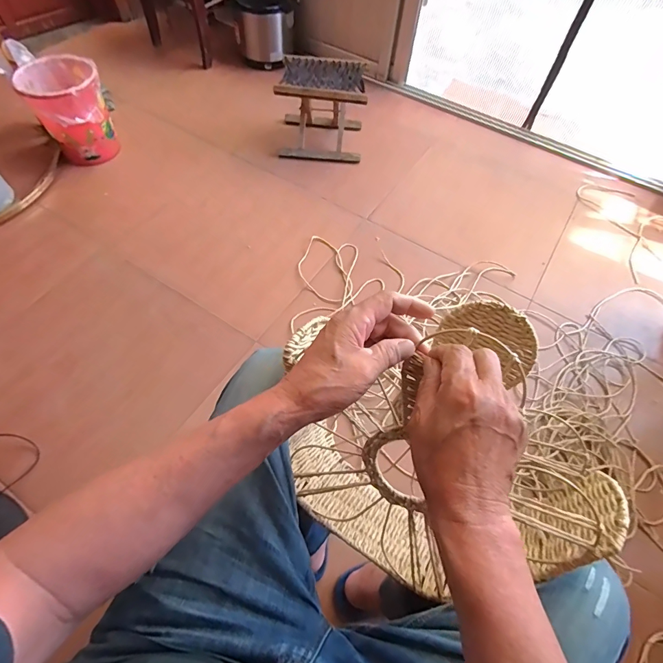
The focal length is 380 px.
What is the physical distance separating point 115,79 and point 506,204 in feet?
5.260

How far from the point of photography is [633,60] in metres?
1.297

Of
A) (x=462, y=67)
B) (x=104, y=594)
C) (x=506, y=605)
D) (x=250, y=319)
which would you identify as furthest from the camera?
(x=462, y=67)

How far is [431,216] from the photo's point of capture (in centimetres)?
131.6

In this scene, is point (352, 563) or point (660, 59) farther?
point (660, 59)

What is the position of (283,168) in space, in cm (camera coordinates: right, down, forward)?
(-18.0, -60.6, 142.4)

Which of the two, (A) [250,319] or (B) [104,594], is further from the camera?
(A) [250,319]

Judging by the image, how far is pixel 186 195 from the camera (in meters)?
1.296

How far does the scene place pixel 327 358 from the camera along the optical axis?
33.0 centimetres

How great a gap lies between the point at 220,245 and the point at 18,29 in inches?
62.54

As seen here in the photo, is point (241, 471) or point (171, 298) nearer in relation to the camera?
point (241, 471)

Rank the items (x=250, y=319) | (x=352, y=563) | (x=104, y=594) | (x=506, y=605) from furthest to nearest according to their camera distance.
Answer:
(x=250, y=319) → (x=352, y=563) → (x=104, y=594) → (x=506, y=605)

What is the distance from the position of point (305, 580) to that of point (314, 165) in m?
1.354

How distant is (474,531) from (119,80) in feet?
6.470

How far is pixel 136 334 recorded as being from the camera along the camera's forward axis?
3.419ft

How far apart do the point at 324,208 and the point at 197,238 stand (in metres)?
0.434

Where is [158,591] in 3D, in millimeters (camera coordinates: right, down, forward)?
(-181, 272, 400)

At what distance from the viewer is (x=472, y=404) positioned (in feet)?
0.936

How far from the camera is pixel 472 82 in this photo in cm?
211.5

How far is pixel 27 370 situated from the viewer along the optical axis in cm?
96.3

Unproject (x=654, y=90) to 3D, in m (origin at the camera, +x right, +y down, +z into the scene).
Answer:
(1.113, -0.829, 1.321)

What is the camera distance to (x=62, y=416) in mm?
925

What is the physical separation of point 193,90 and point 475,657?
75.25 inches
